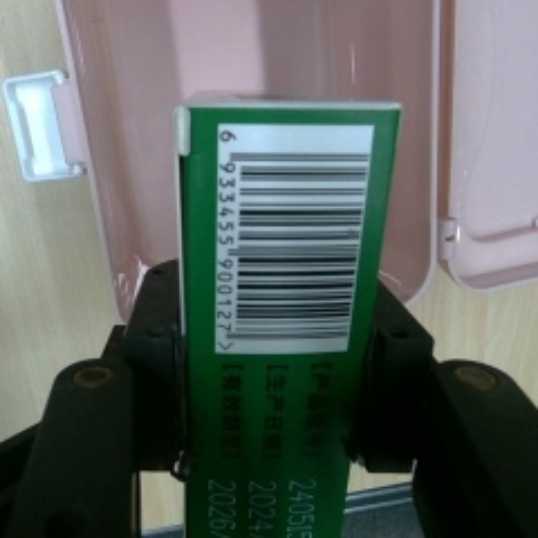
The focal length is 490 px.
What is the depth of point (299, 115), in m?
0.07
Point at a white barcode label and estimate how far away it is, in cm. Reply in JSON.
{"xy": [294, 167], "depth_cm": 6.8}
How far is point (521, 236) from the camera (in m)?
0.27
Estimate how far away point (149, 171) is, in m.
0.34
